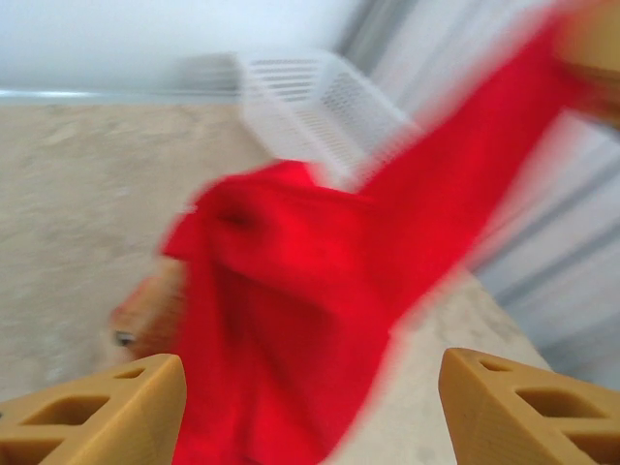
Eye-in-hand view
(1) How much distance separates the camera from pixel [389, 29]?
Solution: 736 millimeters
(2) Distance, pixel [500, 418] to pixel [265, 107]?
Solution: 526 millimeters
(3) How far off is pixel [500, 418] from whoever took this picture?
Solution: 66 millimeters
